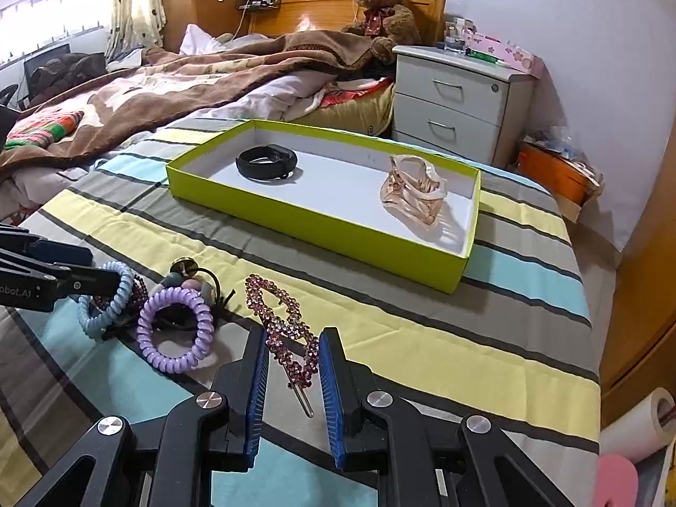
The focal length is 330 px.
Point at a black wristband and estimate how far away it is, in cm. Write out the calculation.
Pixel: (282, 162)
Opposite edges: (236, 162), (296, 162)
Size in the image = 296 - 236 = 60 px
True size ≈ 6.2 cm
Distance = focal length × true size / size in the image = 330 × 6.2 / 60 = 34.1 cm
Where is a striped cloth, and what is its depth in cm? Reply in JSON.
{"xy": [502, 348], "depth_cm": 16.8}
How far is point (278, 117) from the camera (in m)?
0.804
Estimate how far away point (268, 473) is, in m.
0.129
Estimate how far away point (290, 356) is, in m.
0.124
